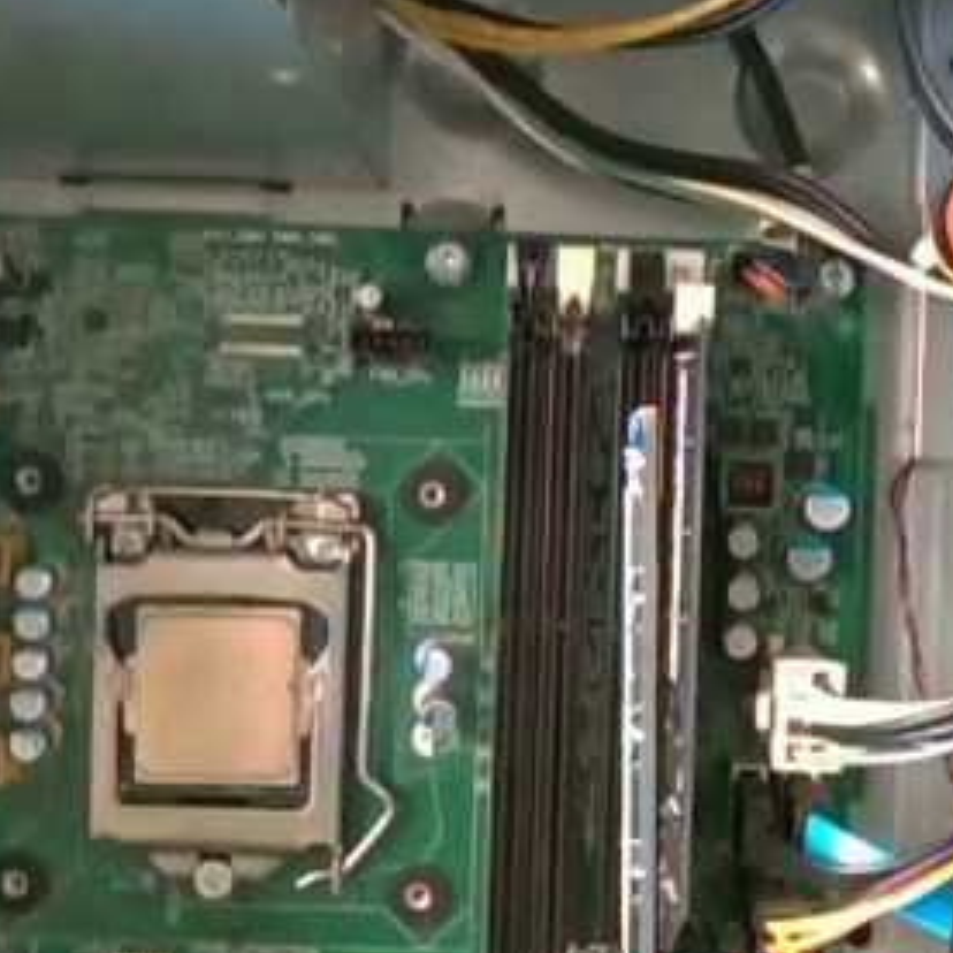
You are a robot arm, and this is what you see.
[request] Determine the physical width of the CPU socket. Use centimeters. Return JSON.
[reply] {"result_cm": 5.0}
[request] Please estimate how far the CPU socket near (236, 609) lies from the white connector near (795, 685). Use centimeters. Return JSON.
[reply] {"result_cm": 10.2}
